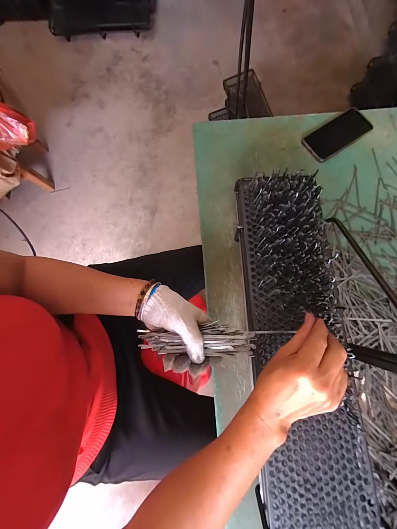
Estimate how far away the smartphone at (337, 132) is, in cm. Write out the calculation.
Edges: (309, 151), (365, 117)
Actual size across the line of sight ≈ 15.6 cm
Apparent size = √((365 − 309)² + (151 − 117)²) = 66 px
Focal length ≈ 220 px
Depth = focal length × actual size / apparent size = 220 × 15.6 / 66 = 52.0 cm
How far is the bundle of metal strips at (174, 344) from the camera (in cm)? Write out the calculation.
Edges: (138, 339), (254, 339)
Actual size across the line of sight ≈ 16.7 cm
Apparent size = 254 − 138 = 116 px
Depth = focal length × actual size / apparent size = 220 × 16.7 / 116 = 31.7 cm
